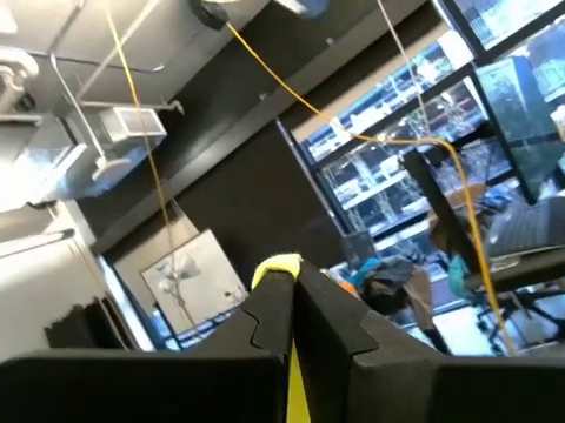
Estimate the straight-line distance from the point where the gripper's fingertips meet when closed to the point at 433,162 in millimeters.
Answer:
1125

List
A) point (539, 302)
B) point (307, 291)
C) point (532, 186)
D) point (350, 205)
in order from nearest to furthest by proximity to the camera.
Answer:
point (307, 291), point (532, 186), point (539, 302), point (350, 205)

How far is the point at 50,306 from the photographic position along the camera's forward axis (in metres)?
3.67

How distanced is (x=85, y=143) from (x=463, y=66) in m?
2.67

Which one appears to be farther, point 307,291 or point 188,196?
point 188,196

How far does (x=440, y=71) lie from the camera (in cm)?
269.8

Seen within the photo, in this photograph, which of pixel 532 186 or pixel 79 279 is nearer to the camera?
pixel 532 186

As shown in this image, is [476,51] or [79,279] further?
[79,279]

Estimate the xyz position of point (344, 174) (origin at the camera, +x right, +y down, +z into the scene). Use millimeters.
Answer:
(486, -296, 3091)

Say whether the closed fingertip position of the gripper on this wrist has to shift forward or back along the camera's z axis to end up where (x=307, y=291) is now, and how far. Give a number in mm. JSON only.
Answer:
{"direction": "back", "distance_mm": 25}

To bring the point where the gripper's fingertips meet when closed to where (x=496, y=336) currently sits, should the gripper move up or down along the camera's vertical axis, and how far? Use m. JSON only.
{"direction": "down", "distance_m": 0.776}

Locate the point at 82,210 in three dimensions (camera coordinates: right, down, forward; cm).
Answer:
(-220.2, -0.7, 405.1)

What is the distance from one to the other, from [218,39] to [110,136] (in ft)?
3.72

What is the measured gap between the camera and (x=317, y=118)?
10.069ft

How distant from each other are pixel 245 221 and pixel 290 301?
3.34 metres

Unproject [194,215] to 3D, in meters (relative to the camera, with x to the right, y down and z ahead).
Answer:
(-0.837, 0.039, 3.573)

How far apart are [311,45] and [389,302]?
1936 mm

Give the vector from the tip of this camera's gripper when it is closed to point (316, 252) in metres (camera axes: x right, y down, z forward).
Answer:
(0.273, 0.323, 3.137)

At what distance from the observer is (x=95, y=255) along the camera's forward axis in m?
4.15

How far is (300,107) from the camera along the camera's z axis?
3.10 meters

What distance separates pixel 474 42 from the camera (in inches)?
101.56

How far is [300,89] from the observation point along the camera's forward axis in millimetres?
2937

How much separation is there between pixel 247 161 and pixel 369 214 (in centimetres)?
110.5

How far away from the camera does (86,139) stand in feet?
8.63

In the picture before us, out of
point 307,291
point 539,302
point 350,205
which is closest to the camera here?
point 307,291

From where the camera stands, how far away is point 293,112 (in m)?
3.13

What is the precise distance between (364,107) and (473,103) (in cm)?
73.0
